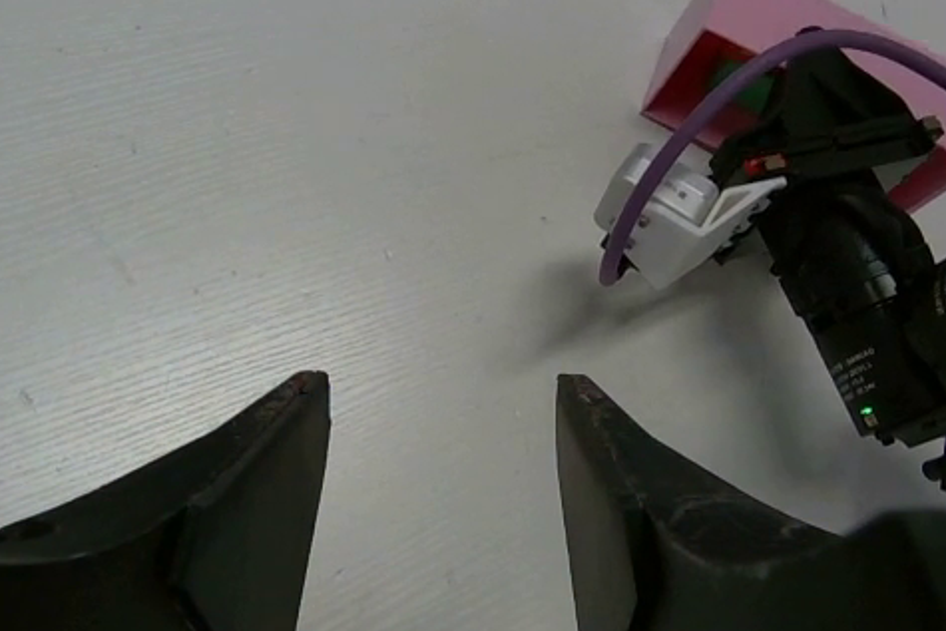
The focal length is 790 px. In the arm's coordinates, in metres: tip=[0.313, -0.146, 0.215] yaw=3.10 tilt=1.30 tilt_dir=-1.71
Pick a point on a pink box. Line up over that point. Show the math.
Pink box: at (745, 10)
Where the gripper would land: (290, 516)
Error right in the image ~ 0.204 m
Error up in the image ~ 0.262 m
Image right, in the arm's axes = (cos(yaw), sin(yaw)) = (cos(3.10), sin(3.10)) = (-0.999, 0.042)
Image up, in the arm's axes = (-sin(yaw), cos(yaw)) = (-0.042, -0.999)
Move = error right * image right + error up * image up = 0.204 * (-0.999, 0.042) + 0.262 * (-0.042, -0.999) = (-0.215, -0.253) m
New position = tip + move = (0.313, -0.146) + (-0.215, -0.253) = (0.098, -0.399) m
Distance to move = sqrt((-0.215)**2 + (-0.253)**2) = 0.332 m
Lined up before moving (within 0.02 m)? 0.332 >= 0.02, so no
